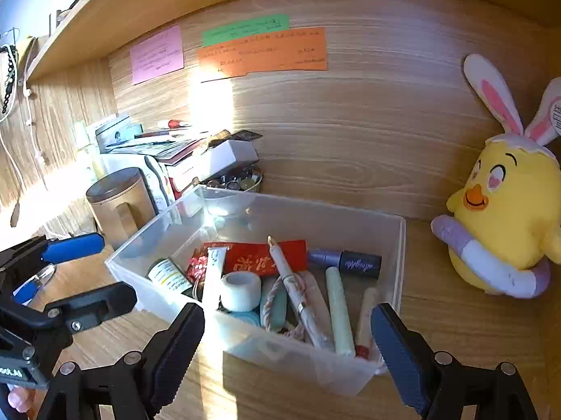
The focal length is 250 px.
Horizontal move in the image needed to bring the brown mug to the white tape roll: right.
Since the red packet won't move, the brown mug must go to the right in the image to meet it.
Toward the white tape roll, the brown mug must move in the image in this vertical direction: down.
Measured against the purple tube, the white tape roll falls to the left in the image.
